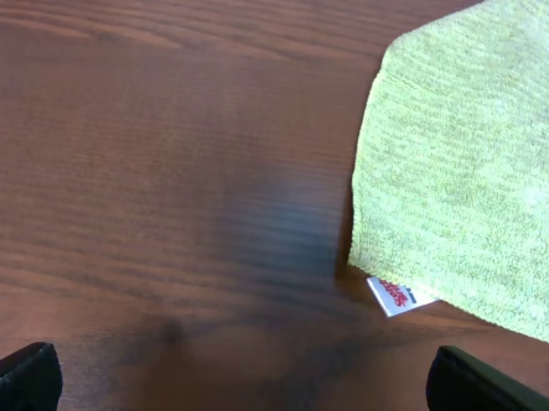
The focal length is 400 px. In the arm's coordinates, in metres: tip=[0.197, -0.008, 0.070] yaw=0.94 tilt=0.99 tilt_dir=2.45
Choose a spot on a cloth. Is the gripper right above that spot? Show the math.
Cloth: at (495, 171)
Where the gripper would land: (218, 405)
Gap right in the image ≈ 0.163 m
Gap up in the image ≈ 0.133 m
Image right, in the arm's axes = (cos(yaw), sin(yaw)) = (cos(0.94), sin(0.94)) = (0.590, 0.808)
Image up, in the arm's axes = (-sin(yaw), cos(yaw)) = (-0.808, 0.590)
Move = gap right × image right + gap up × image up = 0.163 × (0.590, 0.808) + 0.133 × (-0.808, 0.590) = (-0.011, 0.210) m
Target = tip + move = (0.197, -0.008) + (-0.011, 0.210) = (0.186, 0.202) m
Distance to move = √((-0.011)² + 0.210²) = 0.210 m
Lined up (within 0.02 m)? 0.210 ≥ 0.02, so no
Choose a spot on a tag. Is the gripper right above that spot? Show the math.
Tag: at (395, 297)
Where the gripper would land: (218, 405)
Gap right in the image ≈ 0.085 m
Gap up in the image ≈ 0.050 m
Image right, in the arm's axes = (cos(yaw), sin(yaw)) = (cos(0.94), sin(0.94)) = (0.590, 0.808)
Image up, in the arm's axes = (-sin(yaw), cos(yaw)) = (-0.808, 0.590)
Move = gap right × image right + gap up × image up = 0.085 × (0.590, 0.808) + 0.050 × (-0.808, 0.590) = (0.010, 0.098) m
Target = tip + move = (0.197, -0.008) + (0.010, 0.098) = (0.207, 0.090) m
Distance to move = √(0.010² + 0.098²) = 0.099 m
Lined up (within 0.02 m)? 0.099 ≥ 0.02, so no
